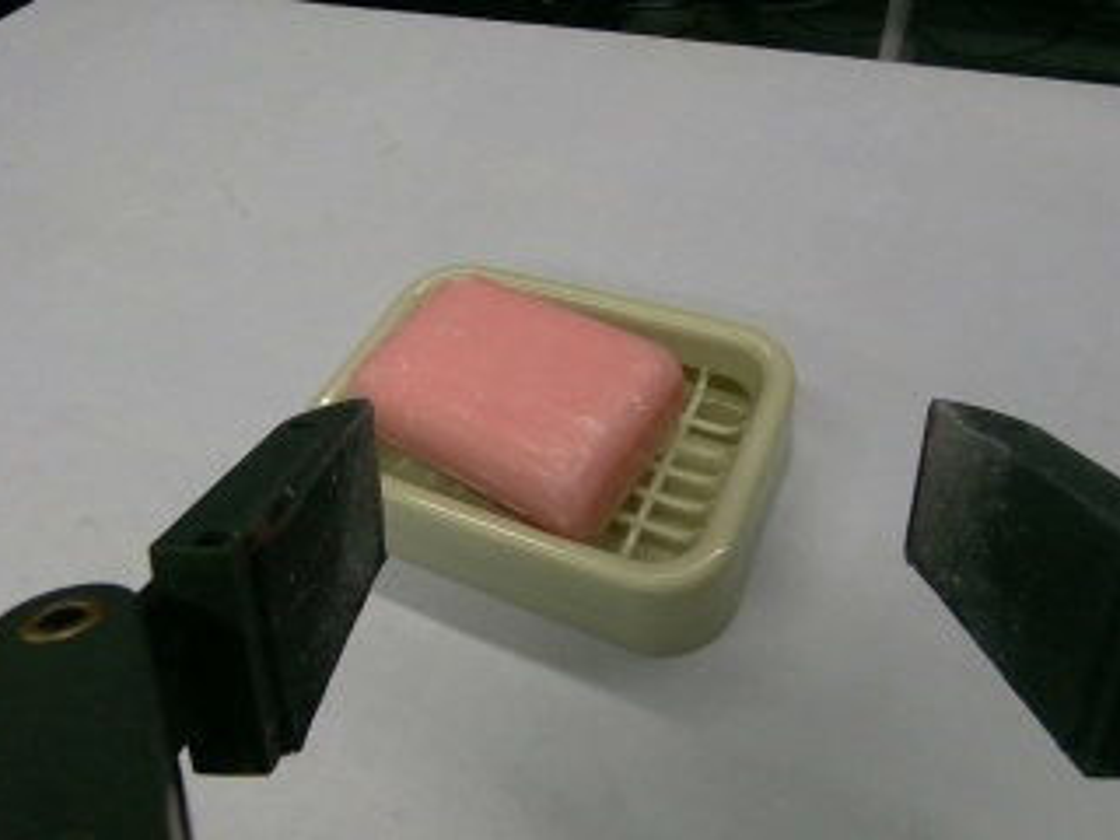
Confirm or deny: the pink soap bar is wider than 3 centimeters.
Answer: Yes.
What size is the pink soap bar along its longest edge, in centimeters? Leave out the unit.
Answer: 7.6
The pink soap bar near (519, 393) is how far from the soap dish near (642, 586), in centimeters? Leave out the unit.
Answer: 5.5
